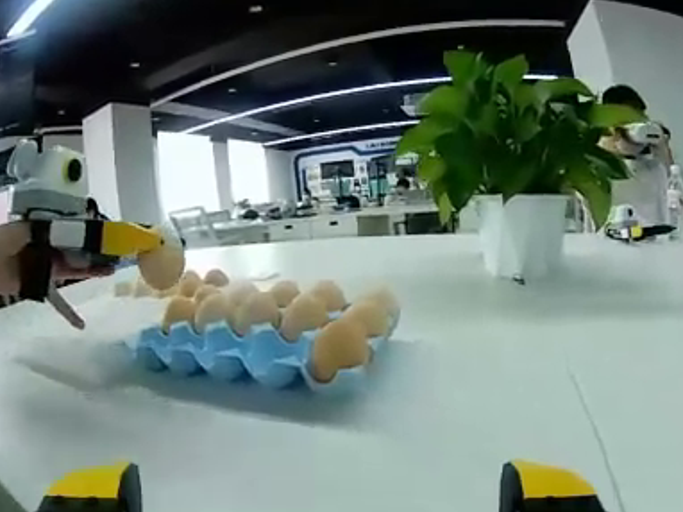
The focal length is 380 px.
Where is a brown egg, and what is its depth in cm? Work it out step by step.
Location: (304, 315)
Edges: (281, 326), (324, 303)
Span in the image = √((324 − 281)² + (326 − 303)²) = 49 px
Real span ≈ 3.9 cm
Distance from the camera = focal length × real span ÷ span in the image = 380 × 3.9 ÷ 49 = 30.2 cm
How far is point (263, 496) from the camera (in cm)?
16.8
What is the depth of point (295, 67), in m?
3.942
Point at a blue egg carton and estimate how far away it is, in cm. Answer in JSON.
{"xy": [261, 367], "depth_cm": 25.9}
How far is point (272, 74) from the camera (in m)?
4.078
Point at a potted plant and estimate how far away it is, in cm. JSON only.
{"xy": [499, 140], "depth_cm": 44.2}
